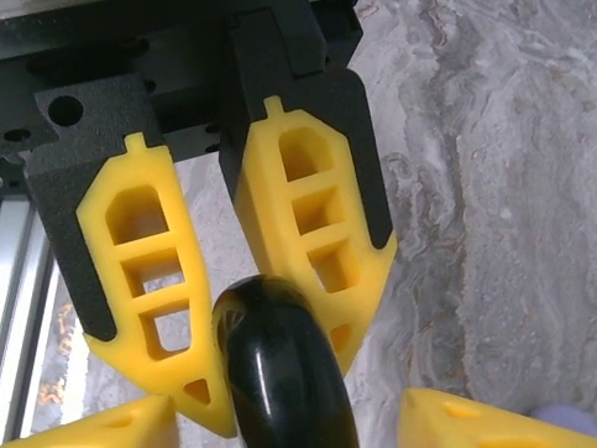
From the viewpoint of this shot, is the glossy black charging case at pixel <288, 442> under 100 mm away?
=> Yes.
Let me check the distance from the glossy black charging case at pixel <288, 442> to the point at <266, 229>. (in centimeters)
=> Roughly 4.5 cm.
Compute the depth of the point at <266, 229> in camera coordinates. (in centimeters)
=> Roughly 10.7 cm.
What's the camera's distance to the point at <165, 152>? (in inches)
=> Roughly 3.6 in.
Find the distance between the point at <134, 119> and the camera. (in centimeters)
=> Roughly 9.1 cm.
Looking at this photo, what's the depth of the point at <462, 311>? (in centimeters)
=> Roughly 37.2 cm.
